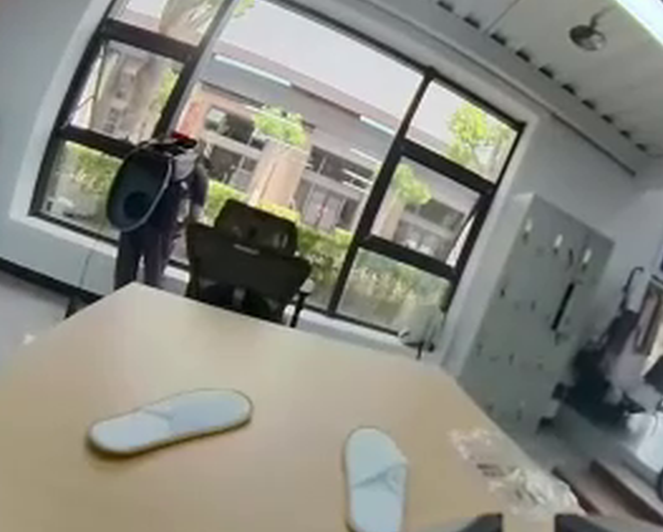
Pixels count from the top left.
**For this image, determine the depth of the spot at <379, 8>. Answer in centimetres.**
approx. 261 centimetres

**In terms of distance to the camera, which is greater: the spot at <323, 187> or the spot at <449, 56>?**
the spot at <323, 187>

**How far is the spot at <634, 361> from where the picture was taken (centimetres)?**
approx. 258 centimetres

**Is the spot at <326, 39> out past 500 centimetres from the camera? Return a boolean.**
false

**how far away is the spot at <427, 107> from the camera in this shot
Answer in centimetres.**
approx. 302 centimetres

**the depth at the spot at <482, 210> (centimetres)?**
approx. 306 centimetres

